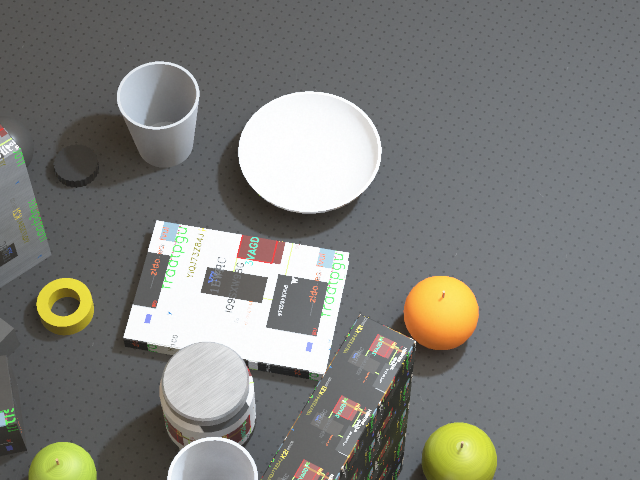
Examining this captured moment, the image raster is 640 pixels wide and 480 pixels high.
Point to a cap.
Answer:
(76, 165)

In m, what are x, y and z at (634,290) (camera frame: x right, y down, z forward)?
(0.319, 0.051, 1.690)

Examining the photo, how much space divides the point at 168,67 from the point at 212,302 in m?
0.253

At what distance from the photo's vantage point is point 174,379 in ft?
5.041

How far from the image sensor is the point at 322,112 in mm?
1774

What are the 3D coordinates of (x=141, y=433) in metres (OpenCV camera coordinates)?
(-0.173, 0.187, 1.613)

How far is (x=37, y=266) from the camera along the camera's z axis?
170.5cm

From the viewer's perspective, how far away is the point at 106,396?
5.356 feet

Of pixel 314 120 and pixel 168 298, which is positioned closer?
pixel 168 298

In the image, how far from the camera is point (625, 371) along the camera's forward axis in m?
1.645

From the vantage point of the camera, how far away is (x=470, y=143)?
177.9 cm

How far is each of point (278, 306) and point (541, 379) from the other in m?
0.270

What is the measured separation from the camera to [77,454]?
5.071ft

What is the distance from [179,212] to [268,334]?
0.591ft

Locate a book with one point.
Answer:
(239,298)

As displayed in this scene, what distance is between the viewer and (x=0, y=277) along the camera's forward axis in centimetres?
167.8

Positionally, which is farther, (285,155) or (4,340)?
(285,155)

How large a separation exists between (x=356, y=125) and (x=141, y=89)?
22.9 centimetres
